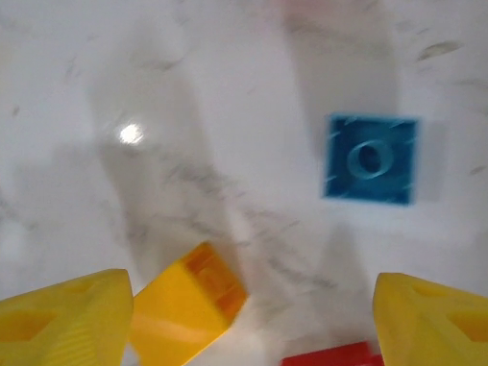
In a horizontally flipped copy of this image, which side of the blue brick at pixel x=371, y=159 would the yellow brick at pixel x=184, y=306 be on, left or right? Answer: right
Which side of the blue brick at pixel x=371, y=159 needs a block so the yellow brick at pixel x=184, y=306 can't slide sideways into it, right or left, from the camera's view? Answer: left
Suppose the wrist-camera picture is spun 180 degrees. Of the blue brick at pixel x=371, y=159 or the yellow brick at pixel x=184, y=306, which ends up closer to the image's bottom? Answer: the blue brick
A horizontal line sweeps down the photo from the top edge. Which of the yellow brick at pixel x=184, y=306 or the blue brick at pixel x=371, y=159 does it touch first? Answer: the blue brick
